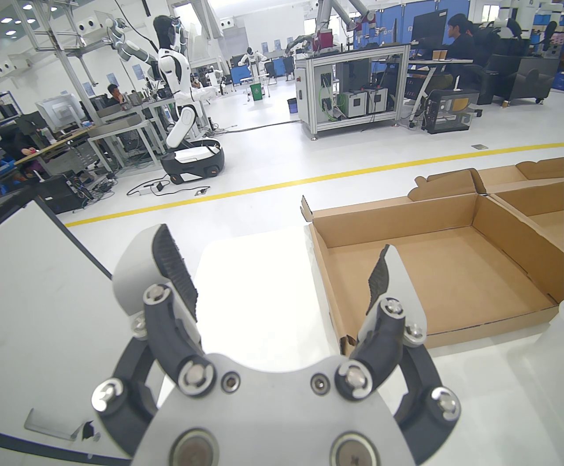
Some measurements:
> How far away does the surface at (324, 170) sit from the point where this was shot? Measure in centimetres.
215.4
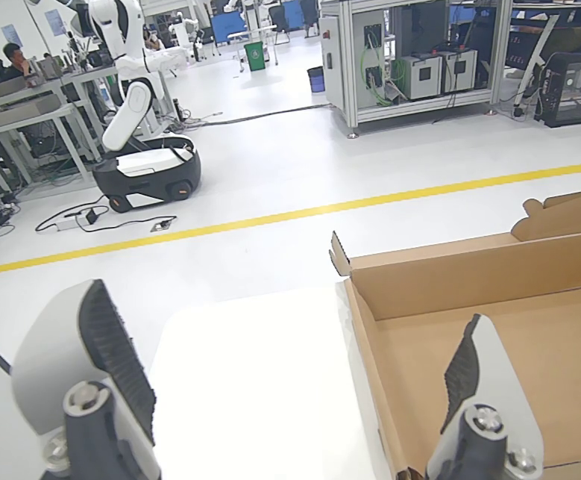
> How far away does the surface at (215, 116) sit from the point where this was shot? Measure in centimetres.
425.3
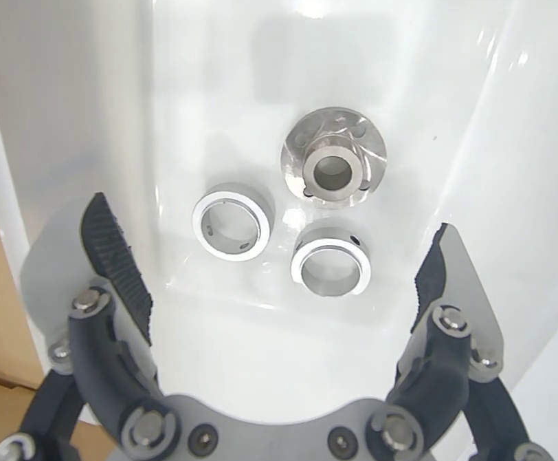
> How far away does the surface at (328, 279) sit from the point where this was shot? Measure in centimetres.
22.1
